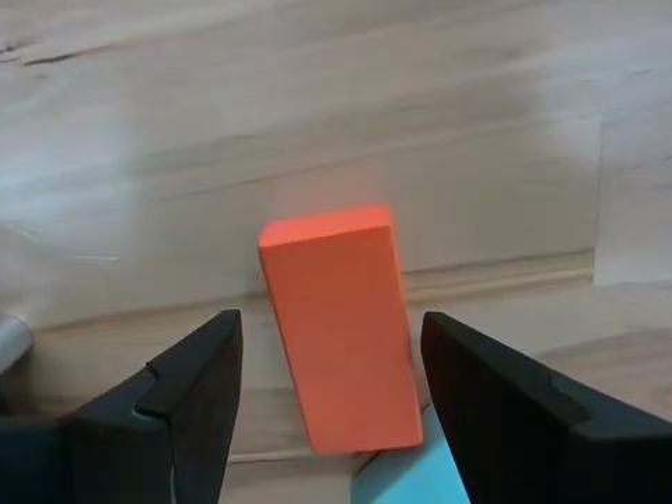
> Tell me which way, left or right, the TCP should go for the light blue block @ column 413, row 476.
Looks like right.
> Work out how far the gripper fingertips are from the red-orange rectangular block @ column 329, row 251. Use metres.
Looks like 0.026 m.
